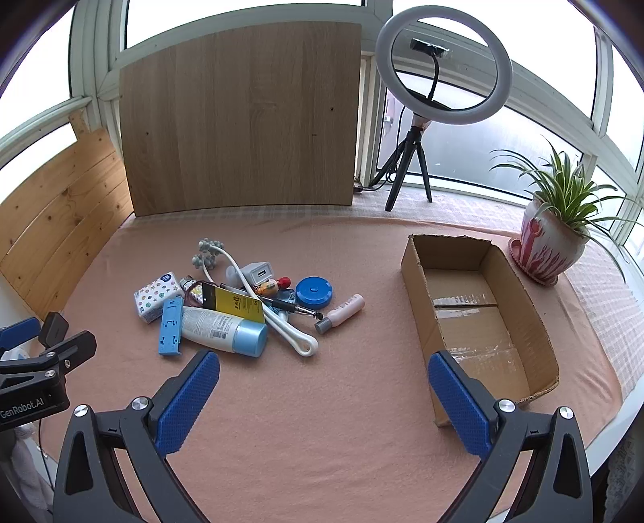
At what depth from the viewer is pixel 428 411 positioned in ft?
0.76

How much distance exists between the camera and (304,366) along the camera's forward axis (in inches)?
10.71

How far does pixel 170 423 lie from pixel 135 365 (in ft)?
0.93

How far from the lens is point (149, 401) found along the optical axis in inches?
2.47

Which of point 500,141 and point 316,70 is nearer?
point 316,70

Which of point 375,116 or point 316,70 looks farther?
point 375,116

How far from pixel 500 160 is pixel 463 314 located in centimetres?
59.2

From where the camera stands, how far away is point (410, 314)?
0.33 metres

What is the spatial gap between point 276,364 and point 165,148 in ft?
1.66

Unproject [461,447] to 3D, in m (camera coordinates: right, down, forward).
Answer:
(0.154, 0.187, 0.196)

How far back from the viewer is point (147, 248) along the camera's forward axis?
0.41m

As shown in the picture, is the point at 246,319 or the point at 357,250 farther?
the point at 357,250

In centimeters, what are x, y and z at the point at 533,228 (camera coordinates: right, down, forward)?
(39.7, -9.5, 33.6)

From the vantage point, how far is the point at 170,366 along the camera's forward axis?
25.6 cm

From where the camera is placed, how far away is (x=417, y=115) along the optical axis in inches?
15.37

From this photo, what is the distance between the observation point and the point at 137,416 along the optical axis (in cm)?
5.4

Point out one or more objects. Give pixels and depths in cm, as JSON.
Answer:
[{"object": "pink cloth", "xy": [322, 402], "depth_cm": 24.2}, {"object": "empty box", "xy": [483, 306], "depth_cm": 32.7}]

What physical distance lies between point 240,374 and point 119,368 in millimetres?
187
